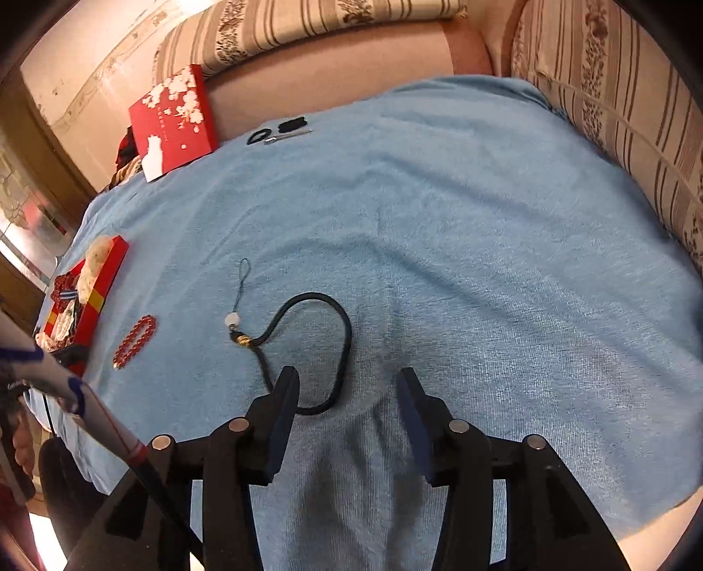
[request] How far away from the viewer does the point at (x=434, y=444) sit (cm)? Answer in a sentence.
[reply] The range from the camera to the point at (x=434, y=444) is 7.0 cm.
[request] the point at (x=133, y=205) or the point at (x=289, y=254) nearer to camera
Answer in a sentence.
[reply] Of the point at (x=133, y=205) and the point at (x=289, y=254), the camera is closer to the point at (x=289, y=254).
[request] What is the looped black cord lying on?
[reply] The looped black cord is lying on a blue cloth.
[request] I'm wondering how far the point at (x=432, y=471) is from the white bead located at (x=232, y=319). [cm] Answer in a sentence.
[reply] The distance of the white bead located at (x=232, y=319) from the point at (x=432, y=471) is about 18.5 cm.
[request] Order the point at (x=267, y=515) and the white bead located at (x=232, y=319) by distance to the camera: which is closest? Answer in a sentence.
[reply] When the point at (x=267, y=515) and the white bead located at (x=232, y=319) are compared by distance to the camera, the closer is the point at (x=267, y=515).
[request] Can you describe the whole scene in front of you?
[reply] You are looking at a sofa or similar padded seat covered with a blue cloth, with striped, patterned cushions at the back and right. On the cloth are a looped black cord, a red beaded strand, a few small dark items and an open red box with things in it, while a red box or lid with a white floral design stands at the back left. Your two black gripper fingers reach in from the bottom.
